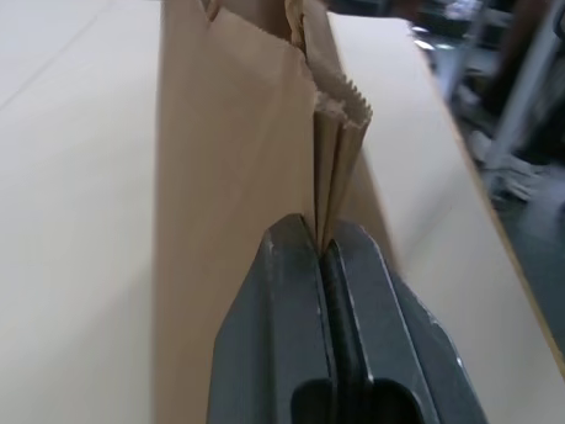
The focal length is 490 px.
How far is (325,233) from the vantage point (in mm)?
78

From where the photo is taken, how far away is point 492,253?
0.353m

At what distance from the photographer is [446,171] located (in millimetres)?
432

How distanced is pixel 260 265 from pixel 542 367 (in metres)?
0.264

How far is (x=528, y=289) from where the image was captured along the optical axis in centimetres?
32.6

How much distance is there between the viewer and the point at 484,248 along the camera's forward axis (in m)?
0.357

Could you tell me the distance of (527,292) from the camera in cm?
32.2

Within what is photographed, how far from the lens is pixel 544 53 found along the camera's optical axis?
45.86 inches

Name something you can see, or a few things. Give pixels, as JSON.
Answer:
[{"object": "bag", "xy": [230, 202]}]

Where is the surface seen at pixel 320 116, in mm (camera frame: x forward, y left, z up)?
(76, -6, 15)

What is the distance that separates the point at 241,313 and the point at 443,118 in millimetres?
487

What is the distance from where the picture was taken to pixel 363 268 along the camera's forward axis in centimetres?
7.2

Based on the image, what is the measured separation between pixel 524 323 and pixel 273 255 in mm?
280

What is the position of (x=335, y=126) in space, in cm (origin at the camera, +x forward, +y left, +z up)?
(7.5, -0.8, 1.3)
